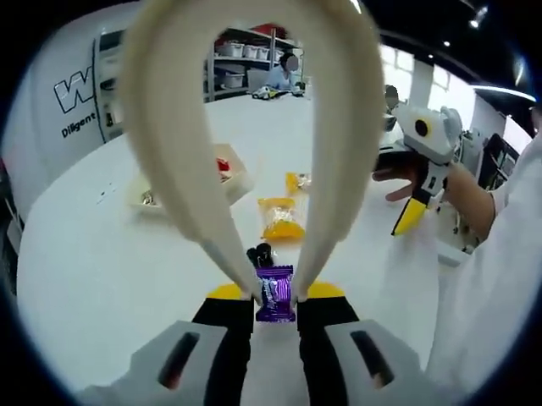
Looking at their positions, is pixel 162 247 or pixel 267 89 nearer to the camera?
pixel 162 247

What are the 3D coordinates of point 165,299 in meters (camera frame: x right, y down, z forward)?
(-0.110, 0.098, 0.136)

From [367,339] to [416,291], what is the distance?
0.180 meters

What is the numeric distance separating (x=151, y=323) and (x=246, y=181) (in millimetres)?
250

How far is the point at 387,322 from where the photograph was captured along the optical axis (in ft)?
0.407

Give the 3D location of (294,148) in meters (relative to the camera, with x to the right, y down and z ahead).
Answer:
(0.046, -0.129, 0.410)

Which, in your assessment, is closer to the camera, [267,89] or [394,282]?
[394,282]

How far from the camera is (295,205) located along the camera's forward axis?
254 millimetres

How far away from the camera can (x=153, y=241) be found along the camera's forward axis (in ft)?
0.620

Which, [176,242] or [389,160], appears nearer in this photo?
[176,242]

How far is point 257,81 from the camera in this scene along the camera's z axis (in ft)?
6.786

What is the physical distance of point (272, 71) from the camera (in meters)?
1.833

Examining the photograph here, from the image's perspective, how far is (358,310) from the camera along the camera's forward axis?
0.139 m

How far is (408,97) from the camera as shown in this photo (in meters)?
3.197

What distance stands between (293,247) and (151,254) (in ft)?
0.573

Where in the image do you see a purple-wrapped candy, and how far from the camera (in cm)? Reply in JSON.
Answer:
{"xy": [275, 295], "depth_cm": 10.2}

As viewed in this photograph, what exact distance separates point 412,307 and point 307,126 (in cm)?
58.4

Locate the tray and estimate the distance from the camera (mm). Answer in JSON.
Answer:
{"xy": [241, 172], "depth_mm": 258}

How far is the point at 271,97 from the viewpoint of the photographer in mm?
1007
